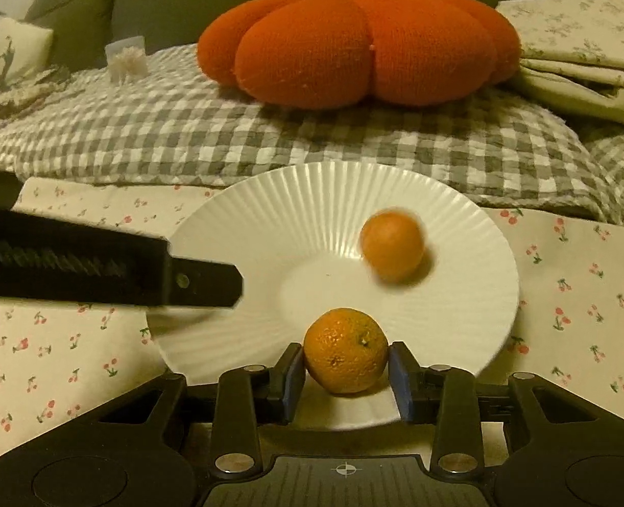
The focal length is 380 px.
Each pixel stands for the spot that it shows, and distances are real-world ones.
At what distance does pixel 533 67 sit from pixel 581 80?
6.8 centimetres

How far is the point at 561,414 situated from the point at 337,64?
293 millimetres

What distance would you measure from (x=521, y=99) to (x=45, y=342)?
0.555m

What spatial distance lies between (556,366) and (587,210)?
5.74 inches

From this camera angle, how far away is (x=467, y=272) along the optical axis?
0.212m

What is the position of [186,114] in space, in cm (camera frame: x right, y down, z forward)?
(-13.9, -15.0, 37.8)

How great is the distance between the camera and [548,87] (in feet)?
1.232

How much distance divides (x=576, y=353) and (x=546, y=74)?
37.5cm

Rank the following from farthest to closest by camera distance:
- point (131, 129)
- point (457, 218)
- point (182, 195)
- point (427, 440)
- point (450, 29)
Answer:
1. point (131, 129)
2. point (182, 195)
3. point (450, 29)
4. point (457, 218)
5. point (427, 440)

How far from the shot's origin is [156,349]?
0.726ft

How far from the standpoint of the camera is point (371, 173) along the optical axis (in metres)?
0.284

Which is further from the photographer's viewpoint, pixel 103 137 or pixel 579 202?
pixel 103 137

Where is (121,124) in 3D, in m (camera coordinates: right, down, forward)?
(-0.230, -0.153, 0.396)

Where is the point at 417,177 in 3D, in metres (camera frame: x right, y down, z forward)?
(0.077, -0.056, 0.269)

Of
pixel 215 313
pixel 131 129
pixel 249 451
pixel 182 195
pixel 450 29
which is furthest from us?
pixel 131 129

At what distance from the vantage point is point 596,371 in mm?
171

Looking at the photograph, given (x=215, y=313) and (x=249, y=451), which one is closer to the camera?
(x=249, y=451)

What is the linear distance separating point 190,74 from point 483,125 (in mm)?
396

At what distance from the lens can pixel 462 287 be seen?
0.677 ft

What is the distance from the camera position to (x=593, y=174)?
0.279m

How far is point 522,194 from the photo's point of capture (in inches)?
10.66

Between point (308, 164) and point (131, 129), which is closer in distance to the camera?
point (308, 164)

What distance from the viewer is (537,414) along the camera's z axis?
0.063 m
